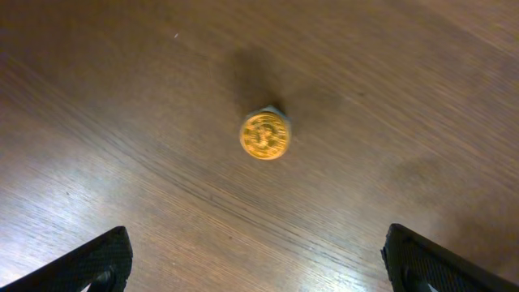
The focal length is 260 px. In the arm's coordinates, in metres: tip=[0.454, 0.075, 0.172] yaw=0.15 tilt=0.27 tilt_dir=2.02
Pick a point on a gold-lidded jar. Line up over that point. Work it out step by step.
Gold-lidded jar: pixel (265, 133)
Spot straight below the gripper: (272, 154)
Gap right in the picture ≈ -0.006 m
Gap up in the picture ≈ 0.019 m
Picture right, in the arm's axes = (cos(yaw), sin(yaw)) = (cos(0.15), sin(0.15)) = (0.989, 0.149)
Picture up, in the arm's axes = (-sin(yaw), cos(yaw)) = (-0.149, 0.989)
Move = gap right · picture right + gap up · picture up = -0.006 · (0.989, 0.149) + 0.019 · (-0.149, 0.989) = (-0.009, 0.018) m
Goal = tip + move = (0.454, 0.075) + (-0.009, 0.018) = (0.445, 0.093) m
Distance to move = √((-0.009)² + 0.018²) = 0.02012 m
Lined up before moving (within 0.02 m)? 0.02012 ≥ 0.02, so no
